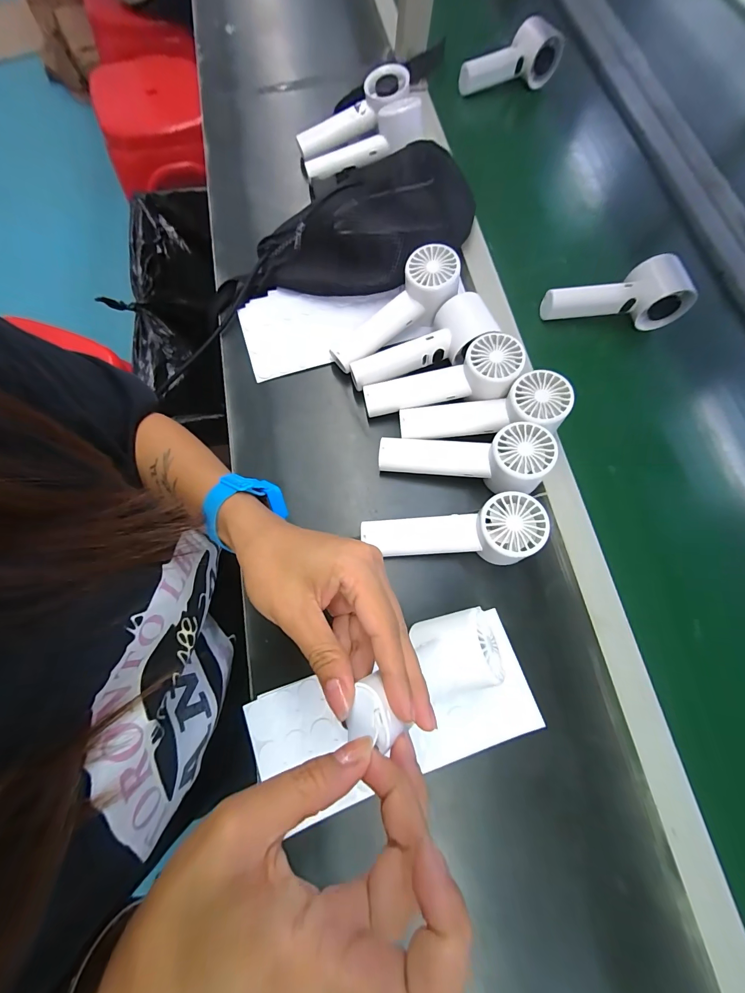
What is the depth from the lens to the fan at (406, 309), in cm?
38.3
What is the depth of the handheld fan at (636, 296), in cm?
41.0
